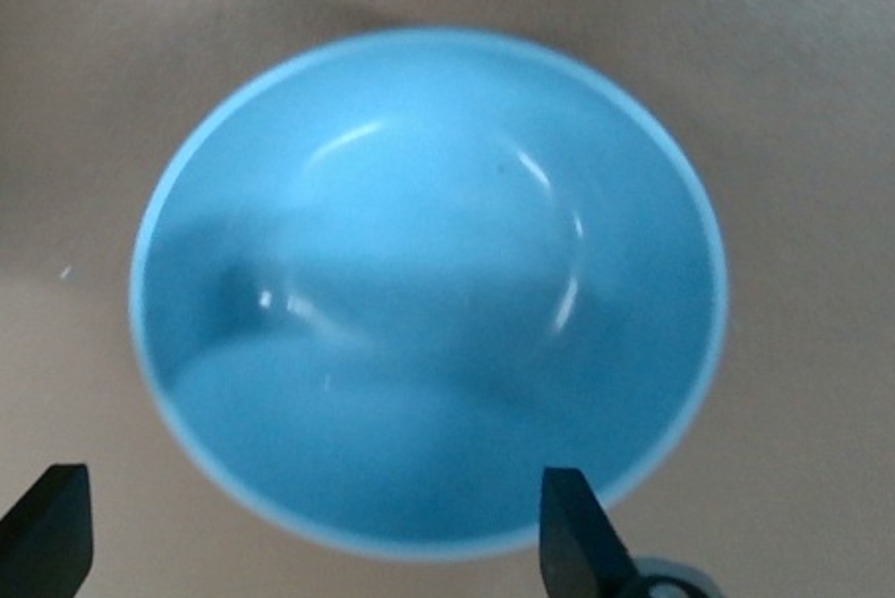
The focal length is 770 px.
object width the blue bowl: 15 centimeters
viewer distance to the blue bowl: 21 centimeters
